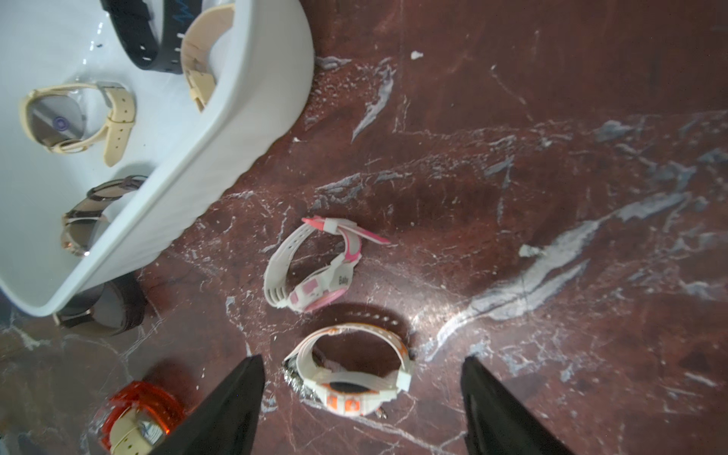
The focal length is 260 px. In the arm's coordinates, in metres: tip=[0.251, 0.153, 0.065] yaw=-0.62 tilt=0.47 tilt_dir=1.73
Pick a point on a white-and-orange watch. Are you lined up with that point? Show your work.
White-and-orange watch: at (350, 377)
Going straight down, the gripper lands at: (391, 305)
Gap right in the picture ≈ -0.020 m
Gap up in the picture ≈ -0.037 m
Picture right, in the arm's axes = (cos(yaw), sin(yaw)) = (cos(-0.62), sin(-0.62)) = (0.814, -0.581)
Picture up, in the arm's axes = (-sin(yaw), cos(yaw)) = (0.581, 0.814)
Move = gap right · picture right + gap up · picture up = -0.020 · (0.814, -0.581) + (-0.037) · (0.581, 0.814) = (-0.038, -0.018) m
Goal = tip + move = (0.251, 0.153) + (-0.038, -0.018) = (0.213, 0.135) m
Distance to move = √((-0.038)² + (-0.018)²) = 0.042 m
Lined up (within 0.02 m)? 0.042 ≥ 0.02, so no
